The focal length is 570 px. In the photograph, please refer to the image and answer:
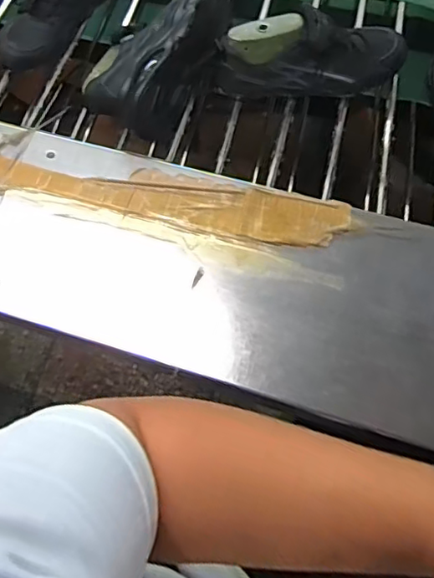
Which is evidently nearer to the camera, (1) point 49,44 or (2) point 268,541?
(2) point 268,541

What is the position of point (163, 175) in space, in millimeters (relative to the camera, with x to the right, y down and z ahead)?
(-68, -147, 708)

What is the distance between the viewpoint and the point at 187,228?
694mm

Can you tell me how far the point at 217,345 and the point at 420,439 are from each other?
21.2cm

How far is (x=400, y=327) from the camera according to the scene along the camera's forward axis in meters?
0.667

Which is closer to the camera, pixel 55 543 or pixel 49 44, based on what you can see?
pixel 55 543

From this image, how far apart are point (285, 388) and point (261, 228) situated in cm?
17.3

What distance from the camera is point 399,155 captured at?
1.132 m

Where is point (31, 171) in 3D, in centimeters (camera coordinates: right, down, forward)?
(-23.8, -14.9, 69.4)

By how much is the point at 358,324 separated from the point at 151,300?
0.223 metres

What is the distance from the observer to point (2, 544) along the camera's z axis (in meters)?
0.234

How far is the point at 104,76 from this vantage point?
723 millimetres

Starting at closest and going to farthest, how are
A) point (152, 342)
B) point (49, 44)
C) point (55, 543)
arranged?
point (55, 543)
point (152, 342)
point (49, 44)

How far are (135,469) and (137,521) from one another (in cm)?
3.1

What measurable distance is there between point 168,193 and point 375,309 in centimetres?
26.4

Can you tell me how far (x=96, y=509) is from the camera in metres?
0.315

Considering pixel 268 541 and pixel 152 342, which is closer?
pixel 268 541

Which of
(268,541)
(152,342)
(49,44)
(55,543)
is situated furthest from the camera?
(49,44)

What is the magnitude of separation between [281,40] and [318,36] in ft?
0.155

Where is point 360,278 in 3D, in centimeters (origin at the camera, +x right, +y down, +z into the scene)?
(15.6, -2.3, 67.9)

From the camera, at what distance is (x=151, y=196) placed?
0.699m

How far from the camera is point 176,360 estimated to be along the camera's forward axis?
0.659 meters

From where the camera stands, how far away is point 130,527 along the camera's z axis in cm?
33.3
